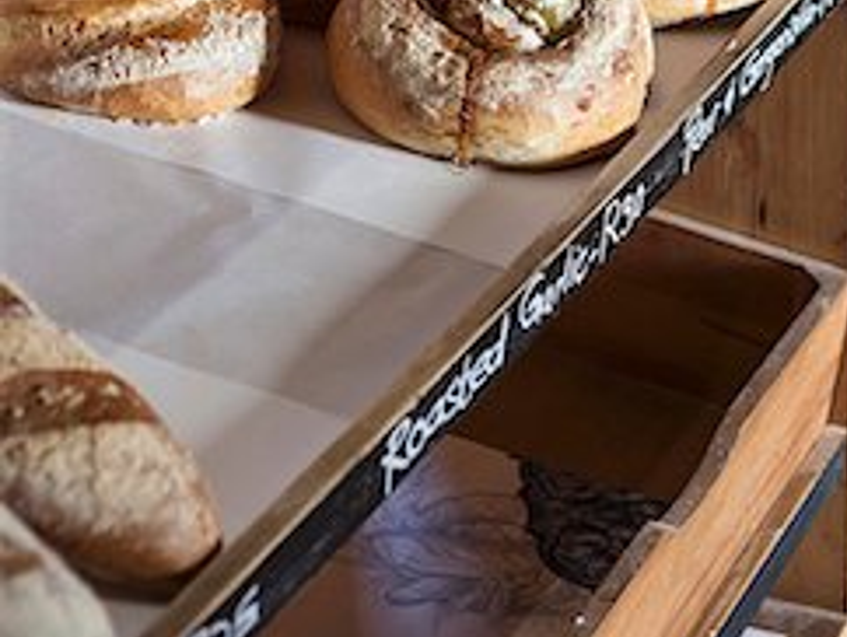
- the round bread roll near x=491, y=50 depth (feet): 7.3
